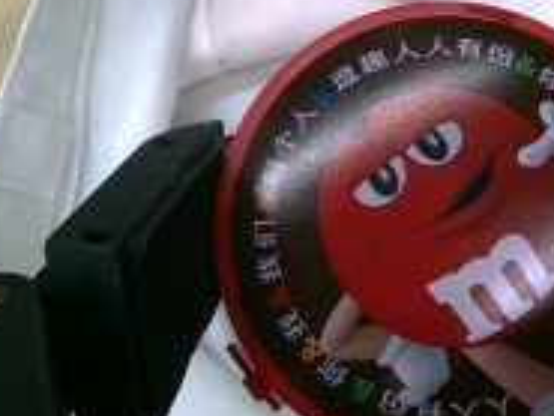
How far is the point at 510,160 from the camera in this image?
0.077m

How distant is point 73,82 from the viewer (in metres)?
0.230

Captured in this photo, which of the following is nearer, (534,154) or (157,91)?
(534,154)

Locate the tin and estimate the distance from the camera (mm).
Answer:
(444, 237), 77 mm

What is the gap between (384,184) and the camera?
7.9 cm

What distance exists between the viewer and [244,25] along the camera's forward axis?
0.255 meters

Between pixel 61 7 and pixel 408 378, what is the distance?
0.597 ft

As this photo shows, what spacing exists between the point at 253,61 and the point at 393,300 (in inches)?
7.89

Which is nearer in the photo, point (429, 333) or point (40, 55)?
point (429, 333)

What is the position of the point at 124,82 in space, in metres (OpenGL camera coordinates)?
(-0.052, 0.044, -0.238)

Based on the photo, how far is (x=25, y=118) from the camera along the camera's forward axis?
0.215 meters

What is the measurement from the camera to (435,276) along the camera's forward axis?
77mm

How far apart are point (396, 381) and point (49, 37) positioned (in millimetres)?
177

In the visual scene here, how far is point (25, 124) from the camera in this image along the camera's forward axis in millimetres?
215

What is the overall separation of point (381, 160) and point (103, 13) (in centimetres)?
18.0

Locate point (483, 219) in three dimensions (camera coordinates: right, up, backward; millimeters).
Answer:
(25, -2, -76)

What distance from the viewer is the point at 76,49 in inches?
8.92

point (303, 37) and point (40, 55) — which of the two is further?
point (303, 37)
